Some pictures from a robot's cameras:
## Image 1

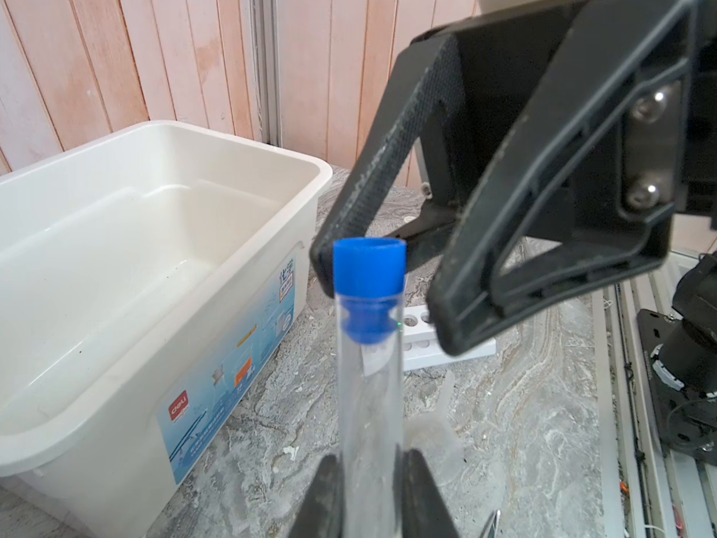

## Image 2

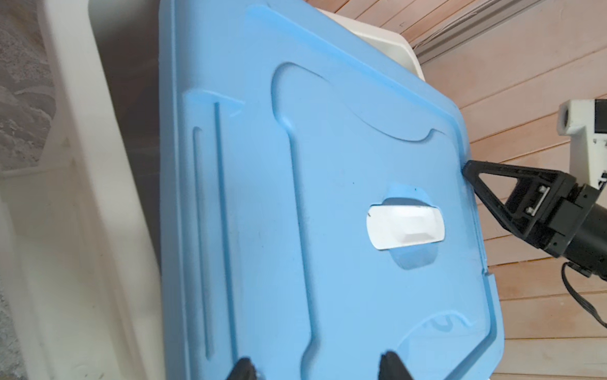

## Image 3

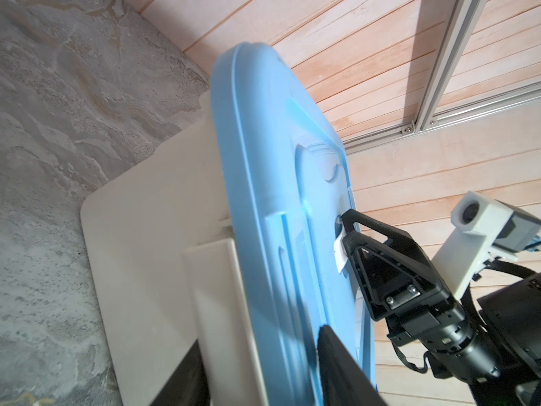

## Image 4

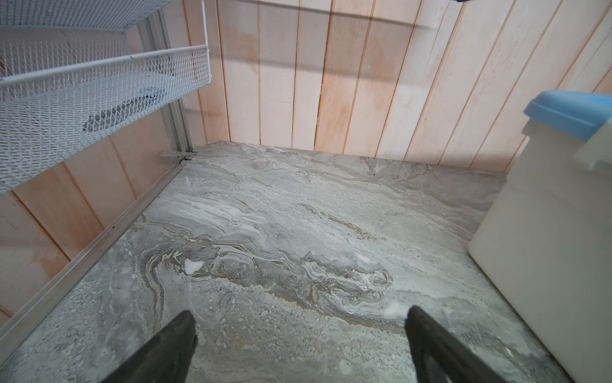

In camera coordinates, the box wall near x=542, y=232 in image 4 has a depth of 20.4 cm.
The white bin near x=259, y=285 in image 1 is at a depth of 32.8 cm.
